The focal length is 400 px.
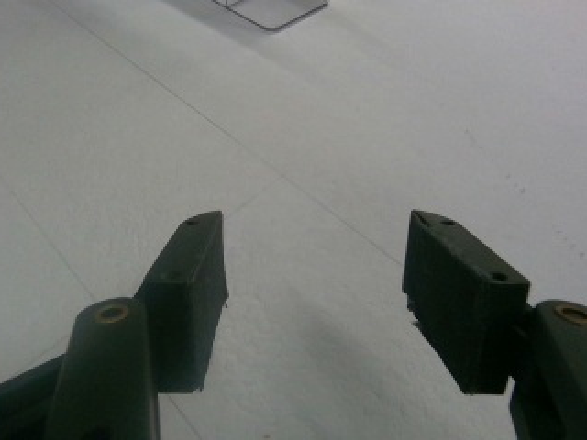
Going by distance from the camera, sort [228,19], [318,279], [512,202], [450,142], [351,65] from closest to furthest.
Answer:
[318,279]
[512,202]
[450,142]
[351,65]
[228,19]

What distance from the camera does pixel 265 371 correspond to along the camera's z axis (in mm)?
134

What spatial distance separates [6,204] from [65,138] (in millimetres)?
43

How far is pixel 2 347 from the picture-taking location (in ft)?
0.44

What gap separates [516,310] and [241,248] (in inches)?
4.29

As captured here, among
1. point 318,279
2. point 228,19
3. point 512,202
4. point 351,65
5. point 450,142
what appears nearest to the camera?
point 318,279

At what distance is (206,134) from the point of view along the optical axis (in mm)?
197

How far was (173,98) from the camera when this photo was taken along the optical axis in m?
0.21

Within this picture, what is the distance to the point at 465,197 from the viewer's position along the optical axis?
0.18 metres

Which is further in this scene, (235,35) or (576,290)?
(235,35)

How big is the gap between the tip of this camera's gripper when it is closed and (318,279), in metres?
0.04

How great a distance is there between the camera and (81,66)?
0.23m

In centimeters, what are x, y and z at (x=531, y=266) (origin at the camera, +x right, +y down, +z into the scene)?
(9.5, 1.9, 16.2)

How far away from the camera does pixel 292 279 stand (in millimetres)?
154

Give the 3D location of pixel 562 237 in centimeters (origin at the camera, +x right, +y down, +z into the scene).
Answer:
(11.3, 0.7, 17.1)

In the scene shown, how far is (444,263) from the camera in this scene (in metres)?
0.08

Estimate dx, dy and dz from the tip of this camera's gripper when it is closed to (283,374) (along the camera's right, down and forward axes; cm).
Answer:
(-0.8, 4.6, 2.1)

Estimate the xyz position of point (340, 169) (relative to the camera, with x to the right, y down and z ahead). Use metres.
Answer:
(0.022, -0.024, 0.187)

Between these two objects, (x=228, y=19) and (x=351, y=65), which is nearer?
(x=351, y=65)

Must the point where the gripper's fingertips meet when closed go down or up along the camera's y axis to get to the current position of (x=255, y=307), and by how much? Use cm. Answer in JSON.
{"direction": "down", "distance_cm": 2.6}

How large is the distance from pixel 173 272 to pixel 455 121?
18.3 centimetres

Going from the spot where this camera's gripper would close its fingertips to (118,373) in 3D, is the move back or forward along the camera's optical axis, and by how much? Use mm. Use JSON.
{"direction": "back", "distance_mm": 58}

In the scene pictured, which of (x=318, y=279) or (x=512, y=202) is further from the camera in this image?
(x=512, y=202)

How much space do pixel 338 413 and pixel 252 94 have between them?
0.529ft

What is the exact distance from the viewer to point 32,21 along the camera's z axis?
0.25 meters

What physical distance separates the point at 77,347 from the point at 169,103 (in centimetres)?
17.4

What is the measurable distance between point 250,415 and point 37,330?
81mm
